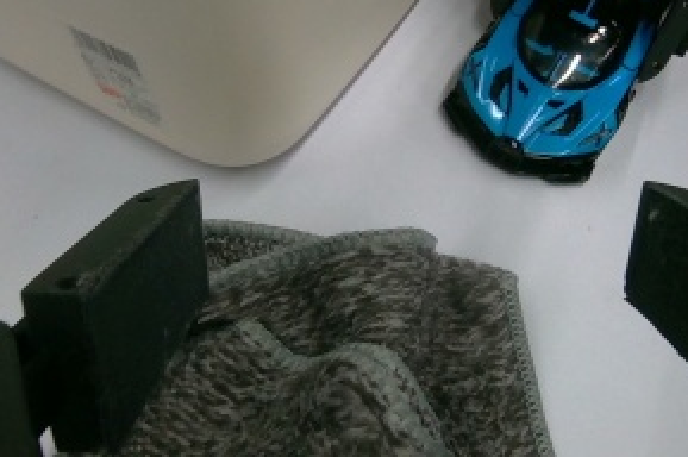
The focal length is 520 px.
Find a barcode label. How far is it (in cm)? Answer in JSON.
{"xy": [113, 67], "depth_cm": 16.1}
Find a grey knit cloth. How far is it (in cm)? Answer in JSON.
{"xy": [355, 353], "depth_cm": 12.8}
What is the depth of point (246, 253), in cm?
16.7
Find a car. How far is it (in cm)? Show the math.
Pixel: (541, 94)
Edges: (504, 10), (634, 81)
Size in the image = √((634 - 504)² + (81 - 10)²) = 148 px
Real size ≈ 6.3 cm
Depth = focal length · real size / size in the image = 520 · 6.3 / 148 = 22.1 cm
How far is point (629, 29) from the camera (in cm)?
22.2
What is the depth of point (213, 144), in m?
0.179
